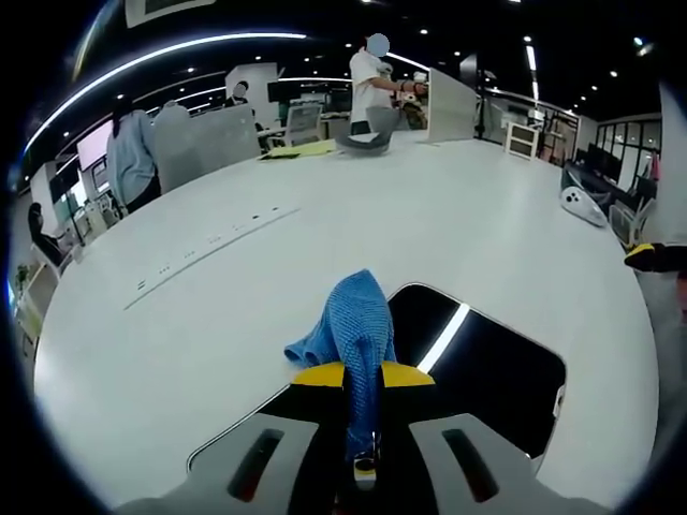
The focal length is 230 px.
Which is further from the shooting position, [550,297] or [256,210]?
[256,210]

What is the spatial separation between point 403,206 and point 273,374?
0.277 metres

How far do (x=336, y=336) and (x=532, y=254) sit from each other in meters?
0.260

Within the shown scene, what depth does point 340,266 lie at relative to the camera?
0.710 feet

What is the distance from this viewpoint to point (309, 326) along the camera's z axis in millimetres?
162

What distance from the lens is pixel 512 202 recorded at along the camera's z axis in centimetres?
35.1

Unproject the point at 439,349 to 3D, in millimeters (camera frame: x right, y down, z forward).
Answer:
(56, 58, 137)

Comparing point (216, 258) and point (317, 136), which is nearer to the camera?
point (216, 258)

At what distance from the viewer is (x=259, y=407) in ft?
0.360

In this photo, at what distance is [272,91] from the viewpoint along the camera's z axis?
272.9 cm

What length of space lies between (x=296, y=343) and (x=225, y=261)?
0.158 m

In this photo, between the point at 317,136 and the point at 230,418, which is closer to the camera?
the point at 230,418

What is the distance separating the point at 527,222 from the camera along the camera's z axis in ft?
0.942

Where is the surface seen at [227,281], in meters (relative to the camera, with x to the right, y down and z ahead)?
(-0.132, 0.019, 0.204)

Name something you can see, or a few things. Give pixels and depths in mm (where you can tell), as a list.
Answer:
- blue cleaning cloth (353, 322): 119 mm
- white counter (322, 247): 243 mm
- mirror (488, 370)

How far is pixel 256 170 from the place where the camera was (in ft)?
1.901

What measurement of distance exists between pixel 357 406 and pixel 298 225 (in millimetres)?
241

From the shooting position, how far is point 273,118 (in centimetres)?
391.8
